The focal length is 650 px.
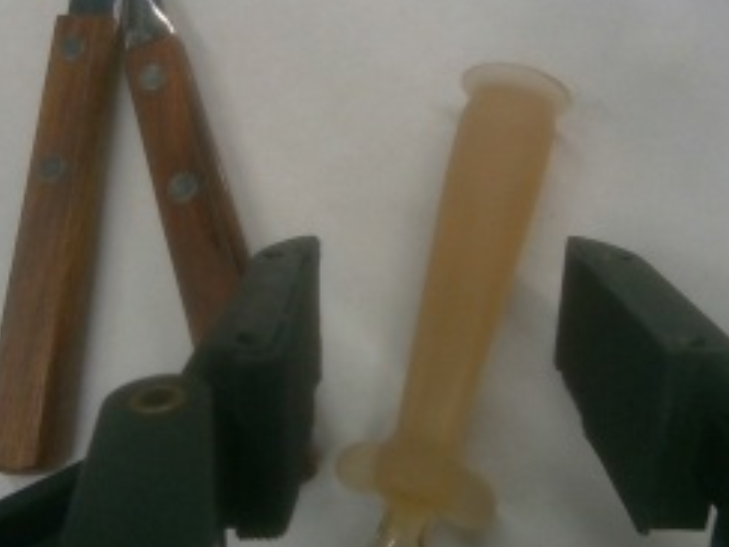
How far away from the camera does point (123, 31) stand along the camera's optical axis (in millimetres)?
144

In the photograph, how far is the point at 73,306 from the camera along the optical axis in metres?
0.135

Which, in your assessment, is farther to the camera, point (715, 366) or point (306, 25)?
point (306, 25)

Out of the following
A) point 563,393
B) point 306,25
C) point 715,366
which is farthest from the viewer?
point 306,25

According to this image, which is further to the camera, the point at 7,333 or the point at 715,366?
the point at 7,333

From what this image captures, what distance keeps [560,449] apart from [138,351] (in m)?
0.086

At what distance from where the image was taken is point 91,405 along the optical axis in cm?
13.7

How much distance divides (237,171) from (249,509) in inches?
3.33

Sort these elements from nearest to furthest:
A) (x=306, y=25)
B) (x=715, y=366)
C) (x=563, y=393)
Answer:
1. (x=715, y=366)
2. (x=563, y=393)
3. (x=306, y=25)

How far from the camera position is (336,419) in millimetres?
128

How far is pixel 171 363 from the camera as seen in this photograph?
0.136 meters

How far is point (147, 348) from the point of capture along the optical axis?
13.7cm

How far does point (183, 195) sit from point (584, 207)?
0.080 meters

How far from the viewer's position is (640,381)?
0.232ft

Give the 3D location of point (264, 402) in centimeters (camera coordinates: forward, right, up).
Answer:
(7.1, -1.1, -1.4)

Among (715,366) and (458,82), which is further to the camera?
(458,82)

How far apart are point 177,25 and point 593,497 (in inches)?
5.27

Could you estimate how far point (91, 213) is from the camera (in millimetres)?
139

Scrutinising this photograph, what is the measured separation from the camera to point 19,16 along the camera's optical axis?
15.9cm

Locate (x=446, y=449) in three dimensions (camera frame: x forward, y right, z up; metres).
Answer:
(0.093, 0.012, -0.025)

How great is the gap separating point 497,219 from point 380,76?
5.6 centimetres

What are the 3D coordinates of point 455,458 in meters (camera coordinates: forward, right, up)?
(0.093, 0.013, -0.026)
